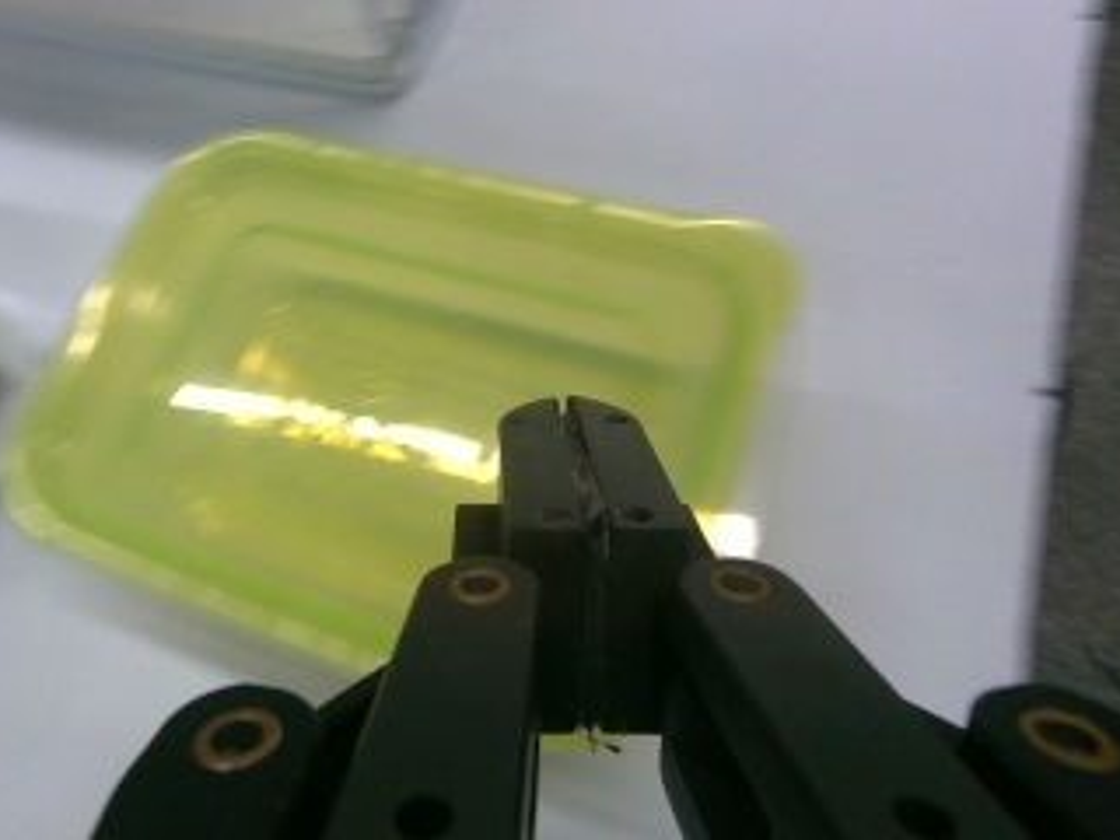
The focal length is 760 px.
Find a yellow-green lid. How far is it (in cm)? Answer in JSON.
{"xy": [407, 351], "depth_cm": 21.1}
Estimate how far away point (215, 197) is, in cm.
19.7
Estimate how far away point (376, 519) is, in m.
0.201
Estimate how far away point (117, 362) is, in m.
0.189
